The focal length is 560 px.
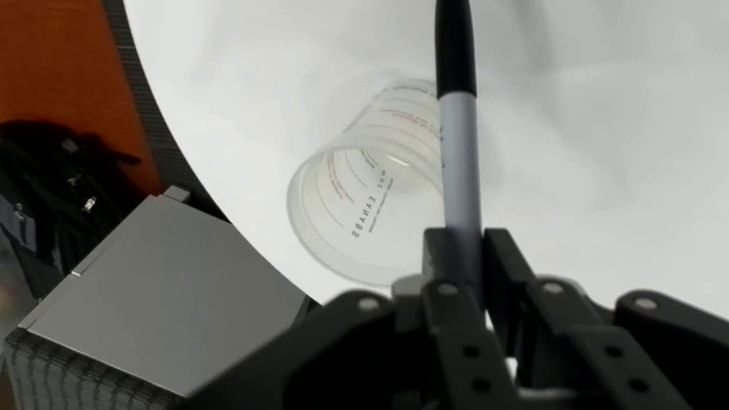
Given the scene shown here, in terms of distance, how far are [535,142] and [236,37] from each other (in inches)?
8.34

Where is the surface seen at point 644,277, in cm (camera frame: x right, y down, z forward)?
(20.2, 5.2, 40.6)

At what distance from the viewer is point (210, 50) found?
1.285 feet

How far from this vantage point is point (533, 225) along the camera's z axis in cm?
40.5

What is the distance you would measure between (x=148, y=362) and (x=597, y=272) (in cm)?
99.0

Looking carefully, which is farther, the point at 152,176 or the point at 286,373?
the point at 152,176

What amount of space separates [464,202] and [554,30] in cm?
20.2

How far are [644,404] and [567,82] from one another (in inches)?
11.23

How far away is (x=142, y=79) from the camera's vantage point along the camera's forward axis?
4.397 feet

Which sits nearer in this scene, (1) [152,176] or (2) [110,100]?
(2) [110,100]

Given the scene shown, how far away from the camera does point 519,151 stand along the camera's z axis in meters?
0.373

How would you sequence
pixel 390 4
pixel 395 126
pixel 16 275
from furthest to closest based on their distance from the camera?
pixel 16 275 > pixel 390 4 > pixel 395 126

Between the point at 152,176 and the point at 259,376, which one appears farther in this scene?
the point at 152,176

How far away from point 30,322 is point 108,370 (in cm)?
17.6

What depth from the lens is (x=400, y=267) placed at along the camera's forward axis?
345 millimetres

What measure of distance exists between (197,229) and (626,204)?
120.1cm

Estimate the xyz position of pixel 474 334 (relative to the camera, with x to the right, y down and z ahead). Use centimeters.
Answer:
(2.0, 2.4, 10.3)

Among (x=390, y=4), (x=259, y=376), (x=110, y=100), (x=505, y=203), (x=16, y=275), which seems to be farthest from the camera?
(x=16, y=275)

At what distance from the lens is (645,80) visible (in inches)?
12.73

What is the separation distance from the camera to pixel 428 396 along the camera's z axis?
0.108 metres

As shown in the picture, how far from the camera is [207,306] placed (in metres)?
1.274

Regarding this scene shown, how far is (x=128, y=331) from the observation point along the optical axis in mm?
1168

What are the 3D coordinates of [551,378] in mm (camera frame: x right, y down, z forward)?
(37, 35, 112)
